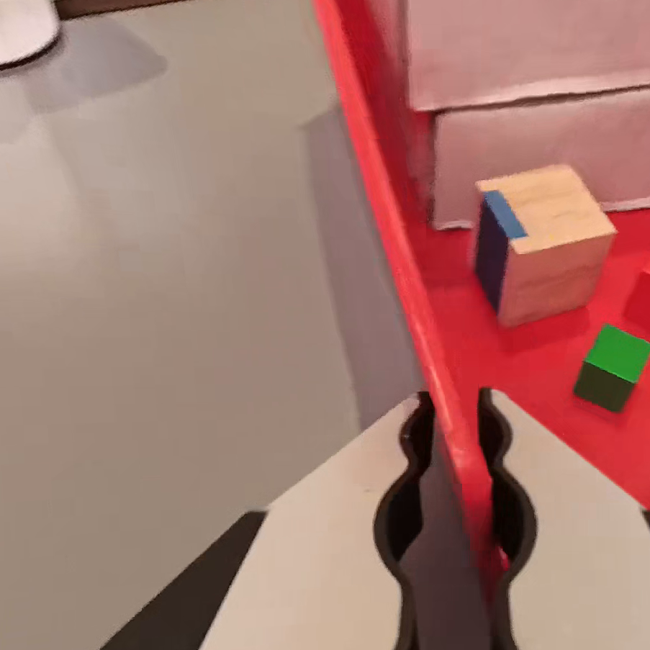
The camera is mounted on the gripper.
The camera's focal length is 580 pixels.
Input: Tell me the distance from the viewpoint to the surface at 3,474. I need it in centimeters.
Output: 21.6 cm
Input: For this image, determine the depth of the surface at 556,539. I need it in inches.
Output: 3.1 in
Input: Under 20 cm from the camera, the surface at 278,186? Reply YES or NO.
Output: NO
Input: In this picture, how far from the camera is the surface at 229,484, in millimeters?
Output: 202 mm
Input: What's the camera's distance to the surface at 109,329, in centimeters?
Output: 25.3 cm
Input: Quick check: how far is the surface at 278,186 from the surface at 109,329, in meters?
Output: 0.100 m
